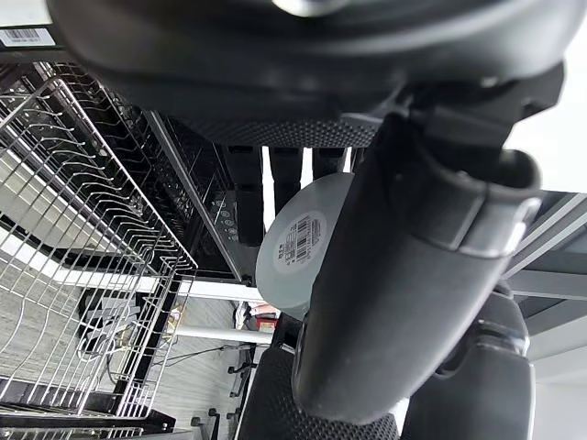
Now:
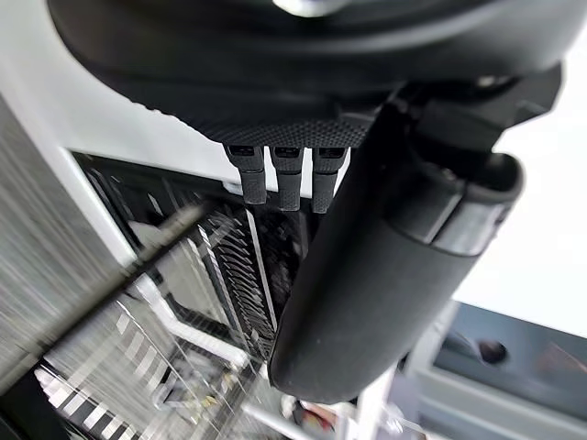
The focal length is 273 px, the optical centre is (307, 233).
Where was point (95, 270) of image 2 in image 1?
out of view
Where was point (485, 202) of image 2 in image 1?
on the gripper
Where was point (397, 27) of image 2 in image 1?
on the gripper
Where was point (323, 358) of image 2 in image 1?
on the gripper
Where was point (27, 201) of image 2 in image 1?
out of view
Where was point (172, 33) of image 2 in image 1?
on the gripper
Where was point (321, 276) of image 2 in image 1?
on the gripper
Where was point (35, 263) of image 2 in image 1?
out of view
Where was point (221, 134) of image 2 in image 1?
on the gripper
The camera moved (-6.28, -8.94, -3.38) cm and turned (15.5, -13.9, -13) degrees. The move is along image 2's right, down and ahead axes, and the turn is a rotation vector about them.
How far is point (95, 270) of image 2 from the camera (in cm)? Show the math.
Match in image 1: out of view, so can't triangulate
Depth by eye ≈ 73.7 cm
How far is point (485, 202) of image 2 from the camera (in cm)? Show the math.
Match in image 1: it moves with the camera, so can't triangulate
Depth by eye ≈ 4.0 cm
